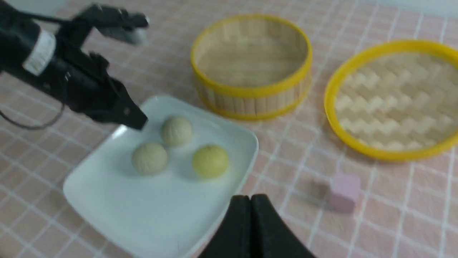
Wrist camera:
From the camera's angle, does the small pink cube near x=345, y=184 head right if it's pushed away from the yellow bun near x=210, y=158?
Yes
Would shoving the small pink cube near x=345, y=184 leftward bring it closer to the middle of the picture?
Yes
